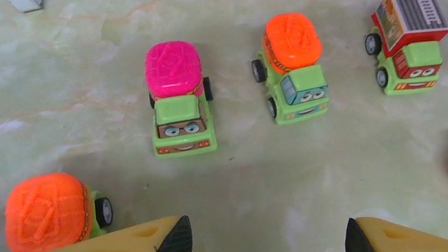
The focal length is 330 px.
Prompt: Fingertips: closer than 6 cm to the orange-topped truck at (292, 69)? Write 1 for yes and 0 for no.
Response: 0

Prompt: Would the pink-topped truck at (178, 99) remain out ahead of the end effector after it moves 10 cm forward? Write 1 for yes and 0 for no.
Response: 0

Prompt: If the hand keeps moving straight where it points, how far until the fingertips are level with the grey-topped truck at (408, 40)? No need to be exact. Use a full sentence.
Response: Counting only the direction the gripper points, the grey-topped truck at (408, 40) is ahead of the jaw tips by 4 in.

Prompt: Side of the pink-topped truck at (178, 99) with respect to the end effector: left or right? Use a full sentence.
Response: From the hand's current position, the pink-topped truck at (178, 99) is to the left.

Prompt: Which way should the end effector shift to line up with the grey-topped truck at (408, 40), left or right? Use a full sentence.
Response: To reach the grey-topped truck at (408, 40), the hand has to go right.

